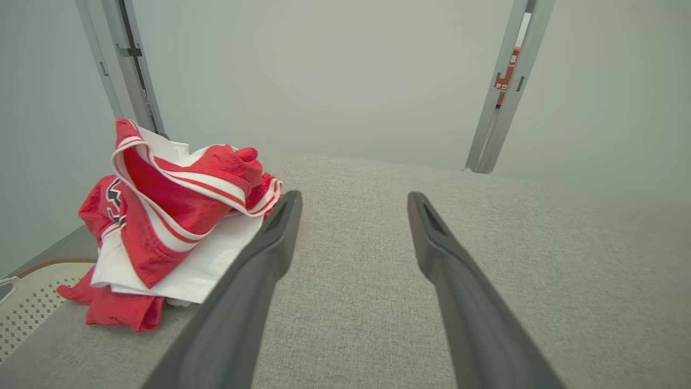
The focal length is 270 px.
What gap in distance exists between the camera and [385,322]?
21.3 cm

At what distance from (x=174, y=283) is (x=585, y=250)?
0.409 m

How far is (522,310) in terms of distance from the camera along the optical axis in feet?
0.729

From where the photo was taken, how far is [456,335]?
0.063m

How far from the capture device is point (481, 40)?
0.609m

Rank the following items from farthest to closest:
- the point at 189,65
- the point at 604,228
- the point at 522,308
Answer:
the point at 189,65 > the point at 604,228 > the point at 522,308

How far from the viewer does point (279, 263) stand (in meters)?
0.082

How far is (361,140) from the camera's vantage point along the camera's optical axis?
0.780 meters

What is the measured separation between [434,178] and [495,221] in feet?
0.406

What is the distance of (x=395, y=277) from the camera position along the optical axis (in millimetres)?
248

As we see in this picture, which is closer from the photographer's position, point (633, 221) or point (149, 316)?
point (149, 316)

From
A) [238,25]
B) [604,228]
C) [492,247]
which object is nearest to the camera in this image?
[492,247]

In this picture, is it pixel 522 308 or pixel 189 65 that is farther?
pixel 189 65

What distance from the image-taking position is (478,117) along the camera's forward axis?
69.5 cm

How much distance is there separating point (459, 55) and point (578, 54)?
0.261 meters

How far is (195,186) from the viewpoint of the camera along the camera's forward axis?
0.619ft

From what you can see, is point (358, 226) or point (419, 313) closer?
point (419, 313)

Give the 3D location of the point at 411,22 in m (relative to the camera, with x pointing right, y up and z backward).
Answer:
(0.156, 0.380, -0.615)

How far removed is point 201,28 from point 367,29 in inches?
17.39

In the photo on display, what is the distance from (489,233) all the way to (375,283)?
15.7 centimetres

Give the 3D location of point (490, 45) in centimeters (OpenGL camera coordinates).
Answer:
(34.2, 32.7, -61.1)

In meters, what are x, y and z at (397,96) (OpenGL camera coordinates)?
(0.140, 0.236, -0.703)

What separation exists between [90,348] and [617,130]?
1.021 m
